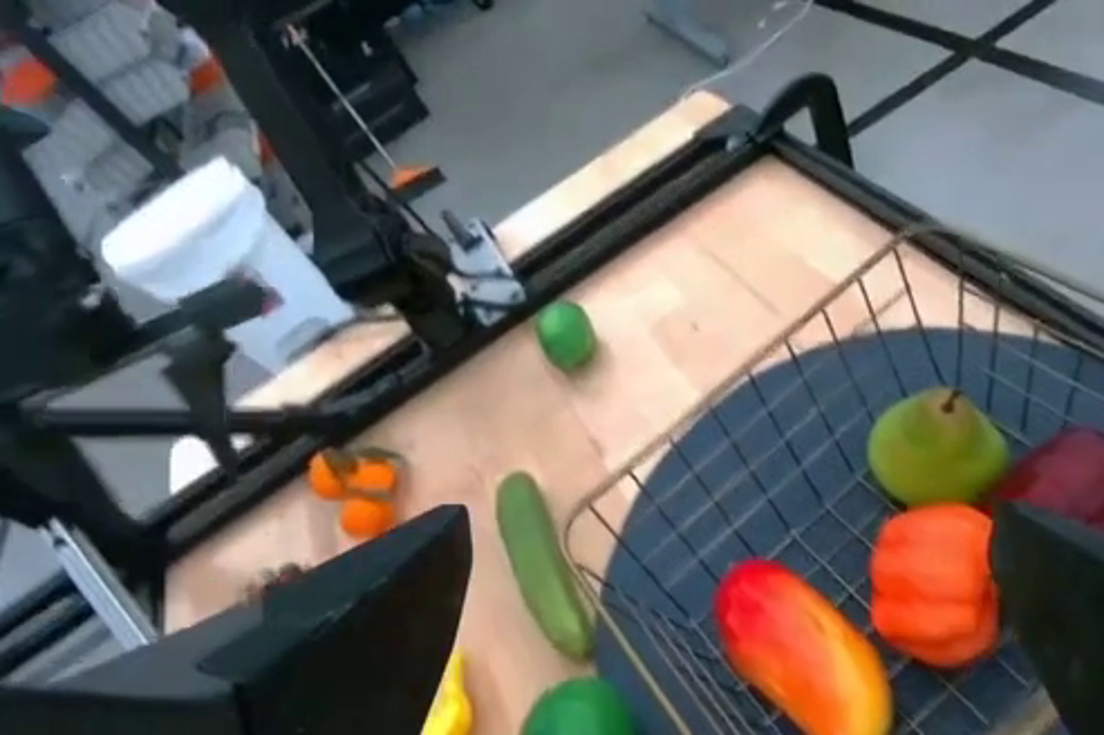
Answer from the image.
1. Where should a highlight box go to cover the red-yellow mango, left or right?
right
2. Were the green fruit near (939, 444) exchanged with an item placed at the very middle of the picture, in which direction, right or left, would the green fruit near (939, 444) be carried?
left
